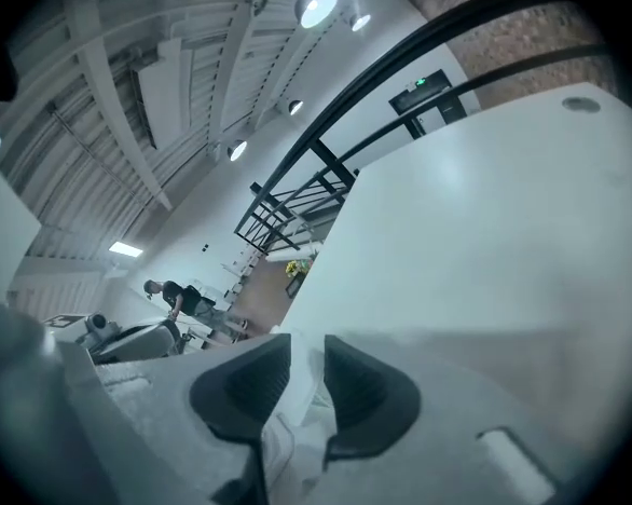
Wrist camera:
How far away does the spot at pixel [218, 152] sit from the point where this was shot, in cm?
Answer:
354 centimetres or so.
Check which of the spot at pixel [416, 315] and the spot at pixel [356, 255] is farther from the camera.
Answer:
It would be the spot at pixel [356, 255].
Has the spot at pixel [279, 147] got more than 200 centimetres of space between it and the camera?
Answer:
Yep.
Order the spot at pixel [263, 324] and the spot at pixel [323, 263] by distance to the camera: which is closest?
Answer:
Looks like the spot at pixel [323, 263].
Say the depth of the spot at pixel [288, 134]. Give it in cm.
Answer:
Roughly 532 centimetres.
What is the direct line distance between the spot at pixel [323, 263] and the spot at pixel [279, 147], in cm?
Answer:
Approximately 623 centimetres.
